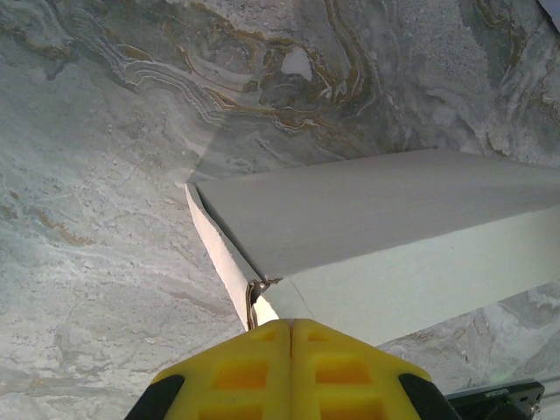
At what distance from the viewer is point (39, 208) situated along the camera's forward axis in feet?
0.599

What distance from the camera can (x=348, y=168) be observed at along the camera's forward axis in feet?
0.691

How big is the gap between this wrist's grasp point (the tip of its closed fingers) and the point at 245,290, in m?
0.018

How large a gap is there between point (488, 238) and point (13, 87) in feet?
0.718

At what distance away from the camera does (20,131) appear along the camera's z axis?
0.170 metres

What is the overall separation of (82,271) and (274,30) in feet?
0.598

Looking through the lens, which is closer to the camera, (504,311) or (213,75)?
(213,75)

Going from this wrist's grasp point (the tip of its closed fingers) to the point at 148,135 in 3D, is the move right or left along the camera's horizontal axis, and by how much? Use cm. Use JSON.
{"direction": "left", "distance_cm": 7.8}

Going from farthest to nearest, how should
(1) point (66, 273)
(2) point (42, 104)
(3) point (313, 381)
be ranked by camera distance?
(1) point (66, 273), (2) point (42, 104), (3) point (313, 381)

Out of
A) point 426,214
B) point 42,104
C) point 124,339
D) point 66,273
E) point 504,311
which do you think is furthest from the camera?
point 504,311

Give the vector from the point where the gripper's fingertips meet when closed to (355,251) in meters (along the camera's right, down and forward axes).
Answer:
(0.020, -0.023, 0.012)

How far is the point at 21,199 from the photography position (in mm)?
178

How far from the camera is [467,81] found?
27.1 centimetres

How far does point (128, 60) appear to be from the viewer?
0.179 metres

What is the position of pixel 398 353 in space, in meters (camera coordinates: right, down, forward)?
(0.112, 0.140, 0.336)

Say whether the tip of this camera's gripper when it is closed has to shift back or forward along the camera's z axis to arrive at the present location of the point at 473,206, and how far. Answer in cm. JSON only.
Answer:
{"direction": "forward", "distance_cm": 4.2}

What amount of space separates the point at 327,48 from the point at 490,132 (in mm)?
175

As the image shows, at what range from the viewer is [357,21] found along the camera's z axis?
0.221 m

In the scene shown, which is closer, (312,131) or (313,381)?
(313,381)

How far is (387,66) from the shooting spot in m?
0.239

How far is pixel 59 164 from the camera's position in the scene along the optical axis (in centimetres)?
18.0

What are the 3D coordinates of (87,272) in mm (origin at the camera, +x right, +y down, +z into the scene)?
(-116, 37, 201)

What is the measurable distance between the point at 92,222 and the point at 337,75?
0.580ft

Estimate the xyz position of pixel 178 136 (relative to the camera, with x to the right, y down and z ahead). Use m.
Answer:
(-0.062, -0.043, 0.199)

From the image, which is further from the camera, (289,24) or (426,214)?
(289,24)

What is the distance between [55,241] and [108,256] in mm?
29

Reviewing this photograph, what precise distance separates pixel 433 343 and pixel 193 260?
0.271m
